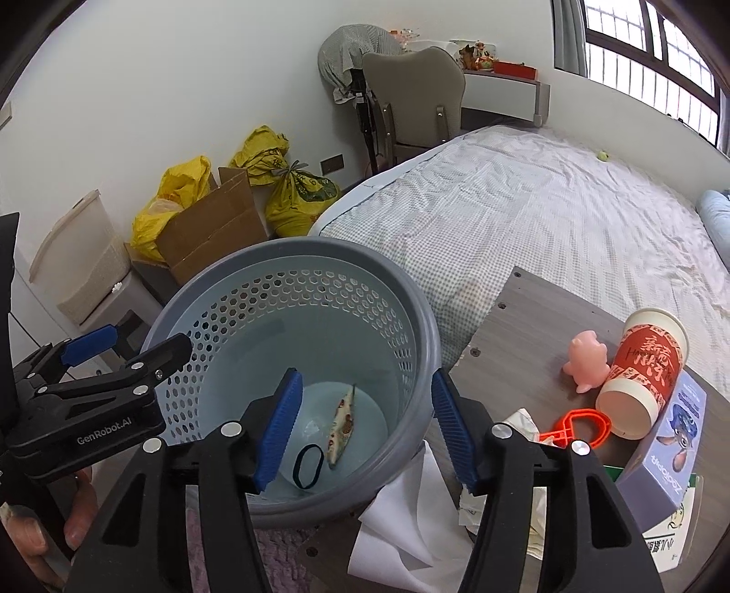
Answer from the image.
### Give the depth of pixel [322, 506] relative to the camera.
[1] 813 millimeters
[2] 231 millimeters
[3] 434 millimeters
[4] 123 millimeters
4

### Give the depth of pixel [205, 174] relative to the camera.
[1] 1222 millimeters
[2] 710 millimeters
2

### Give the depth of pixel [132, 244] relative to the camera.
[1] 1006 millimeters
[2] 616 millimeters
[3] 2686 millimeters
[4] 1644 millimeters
2

